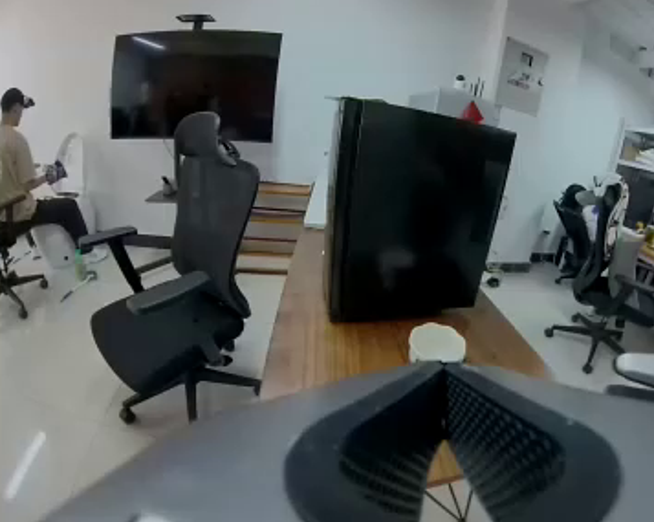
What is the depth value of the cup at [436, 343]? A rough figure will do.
20 inches.
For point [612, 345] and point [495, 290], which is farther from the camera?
Point [495, 290].
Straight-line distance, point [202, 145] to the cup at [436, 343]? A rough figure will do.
38 inches.
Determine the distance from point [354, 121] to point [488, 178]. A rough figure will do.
12 inches.
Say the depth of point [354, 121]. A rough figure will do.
18 inches.
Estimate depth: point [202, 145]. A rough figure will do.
37 inches.
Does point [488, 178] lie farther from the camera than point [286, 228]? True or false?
False.
